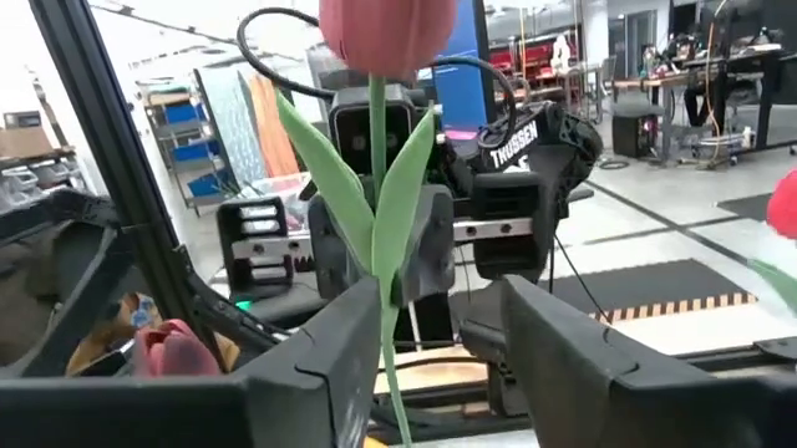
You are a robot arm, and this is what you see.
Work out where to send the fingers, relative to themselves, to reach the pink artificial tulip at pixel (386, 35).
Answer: Left 1.5 cm, then up 6.5 cm, then forward 1.7 cm
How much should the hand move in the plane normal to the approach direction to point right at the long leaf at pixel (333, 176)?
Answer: Left 3.4 cm, then up 2.4 cm
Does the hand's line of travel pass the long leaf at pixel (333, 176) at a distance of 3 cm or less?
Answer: No
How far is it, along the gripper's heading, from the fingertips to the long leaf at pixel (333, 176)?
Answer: 3.5 cm
